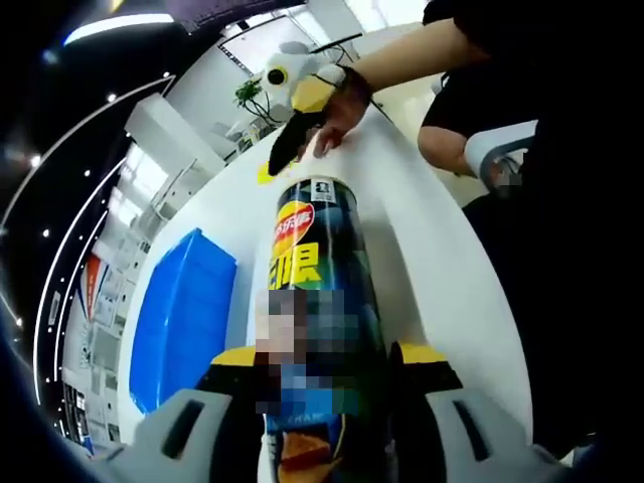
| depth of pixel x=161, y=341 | 22.5cm. |
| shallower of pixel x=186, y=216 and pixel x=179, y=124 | Pixel x=186, y=216. |
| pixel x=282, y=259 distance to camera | 11.6cm. |
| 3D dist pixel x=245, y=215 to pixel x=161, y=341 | 25.6cm. |
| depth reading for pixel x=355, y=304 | 9.9cm. |
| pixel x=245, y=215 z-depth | 33.6cm. |
